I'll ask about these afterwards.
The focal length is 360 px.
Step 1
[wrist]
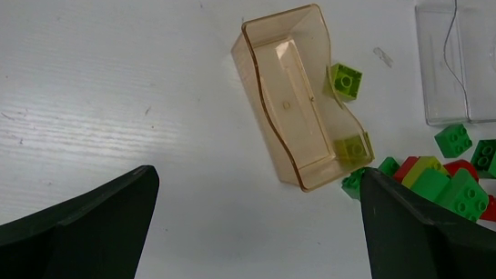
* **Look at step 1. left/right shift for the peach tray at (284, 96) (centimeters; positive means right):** 2.4
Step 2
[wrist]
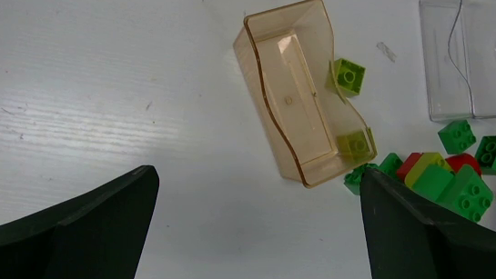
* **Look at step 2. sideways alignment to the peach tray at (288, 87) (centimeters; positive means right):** 2.9
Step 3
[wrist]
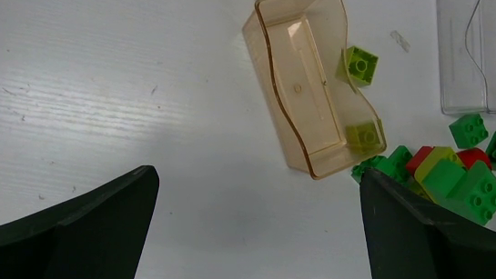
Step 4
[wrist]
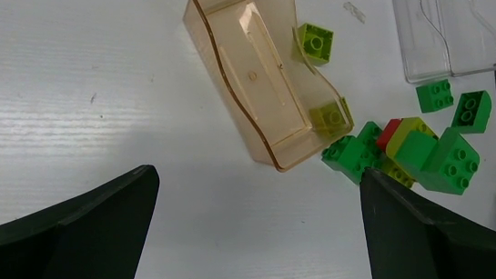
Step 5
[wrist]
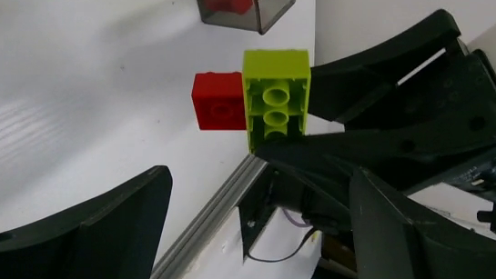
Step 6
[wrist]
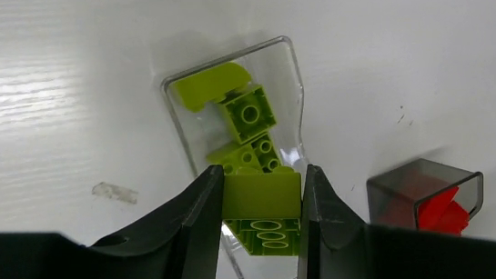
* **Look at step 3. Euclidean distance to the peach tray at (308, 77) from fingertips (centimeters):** 24.2
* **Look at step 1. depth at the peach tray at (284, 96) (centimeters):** 38.5
